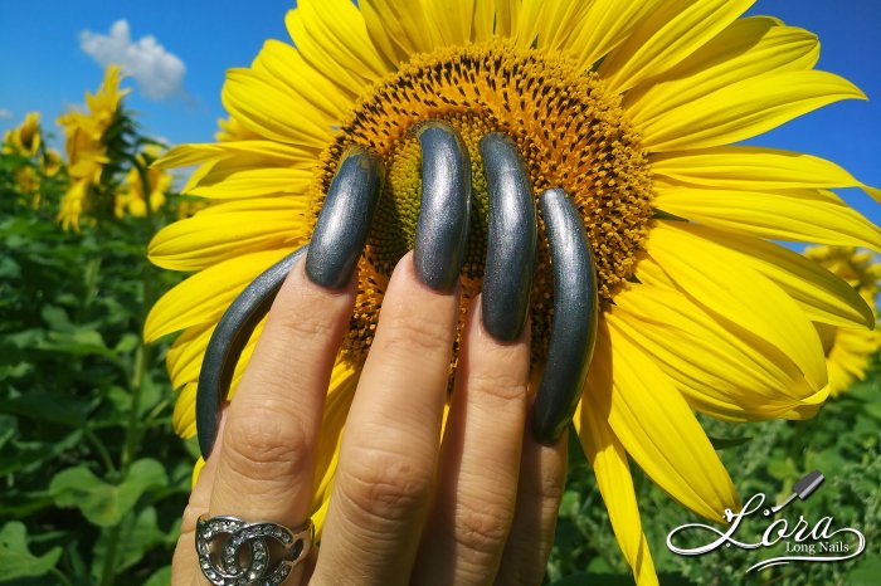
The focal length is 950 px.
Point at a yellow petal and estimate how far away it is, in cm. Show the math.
Location: (750, 169)
Edges: (650, 161), (864, 186)
Apparent span = √((864 - 650)² + (186 - 161)²) = 215 px
True span ≈ 4.6 cm
Distance = focal length × true span / apparent span = 950 × 4.6 / 215 = 20.3 cm
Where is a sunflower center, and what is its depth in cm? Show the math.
Location: (545, 141)
Edges: (321, 166), (646, 161)
Apparent span = √((646 - 321)² + (166 - 161)²) = 325 px
True span ≈ 7.4 cm
Distance = focal length × true span / apparent span = 950 × 7.4 / 325 = 21.6 cm
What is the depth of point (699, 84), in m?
0.208
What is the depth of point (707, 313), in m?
0.202
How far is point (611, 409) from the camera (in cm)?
19.9
